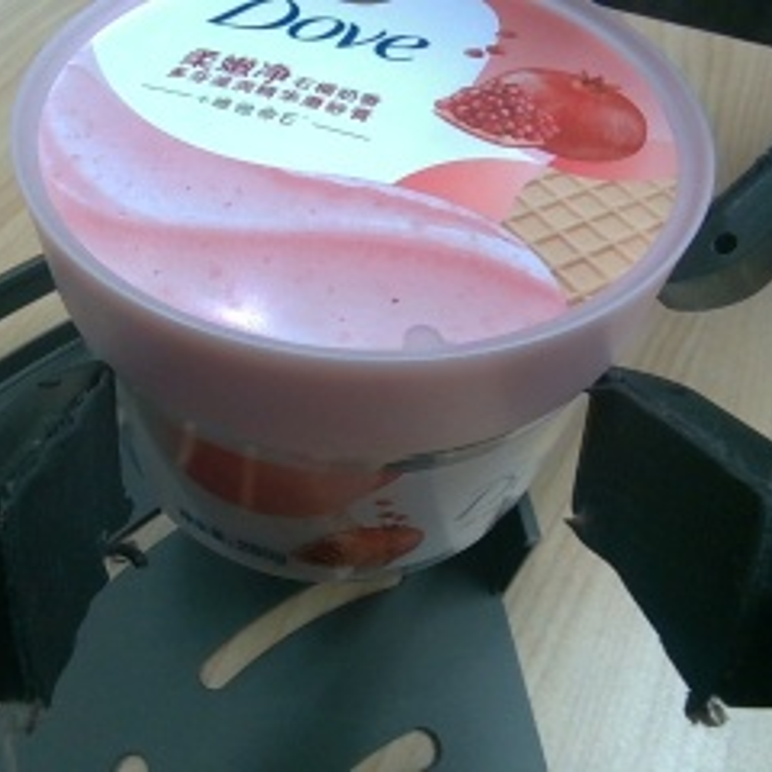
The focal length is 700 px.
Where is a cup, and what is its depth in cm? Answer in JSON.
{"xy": [368, 197], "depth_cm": 7.7}
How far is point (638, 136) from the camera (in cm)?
8.2
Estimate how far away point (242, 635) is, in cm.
17.1
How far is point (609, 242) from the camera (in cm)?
7.4
